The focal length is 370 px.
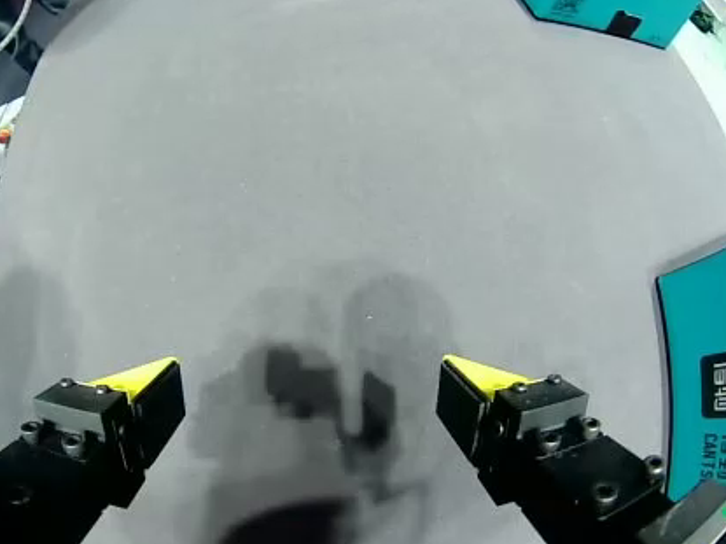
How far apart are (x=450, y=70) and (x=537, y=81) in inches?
3.84

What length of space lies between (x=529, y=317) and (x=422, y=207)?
114 millimetres

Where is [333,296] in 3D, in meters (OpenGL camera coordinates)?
(-0.020, -0.016, -0.245)

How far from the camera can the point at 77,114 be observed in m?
0.26

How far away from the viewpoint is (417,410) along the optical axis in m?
0.23

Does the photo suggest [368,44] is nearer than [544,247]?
No

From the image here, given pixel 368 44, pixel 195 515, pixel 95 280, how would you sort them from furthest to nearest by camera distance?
pixel 368 44, pixel 95 280, pixel 195 515

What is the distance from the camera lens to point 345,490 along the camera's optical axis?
0.22m

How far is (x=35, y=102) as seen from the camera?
0.26m

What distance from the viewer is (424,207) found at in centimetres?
26.6

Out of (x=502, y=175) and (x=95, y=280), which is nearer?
(x=95, y=280)

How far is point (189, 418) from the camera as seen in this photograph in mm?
217

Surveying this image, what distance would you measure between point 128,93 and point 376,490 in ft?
1.29

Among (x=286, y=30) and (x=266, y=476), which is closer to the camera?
(x=266, y=476)

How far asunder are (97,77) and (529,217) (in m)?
0.43

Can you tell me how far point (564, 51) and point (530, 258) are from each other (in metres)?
0.27

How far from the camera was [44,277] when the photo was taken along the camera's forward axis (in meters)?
0.22

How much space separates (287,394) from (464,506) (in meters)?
0.15

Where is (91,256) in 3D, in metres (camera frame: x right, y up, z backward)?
(-0.210, 0.007, -0.234)

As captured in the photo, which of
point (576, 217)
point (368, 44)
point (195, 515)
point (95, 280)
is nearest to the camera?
point (195, 515)

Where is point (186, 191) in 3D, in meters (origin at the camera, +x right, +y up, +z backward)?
(-0.133, 0.060, -0.253)

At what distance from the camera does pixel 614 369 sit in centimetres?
24.9

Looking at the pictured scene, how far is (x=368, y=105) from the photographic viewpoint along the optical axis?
0.28 meters
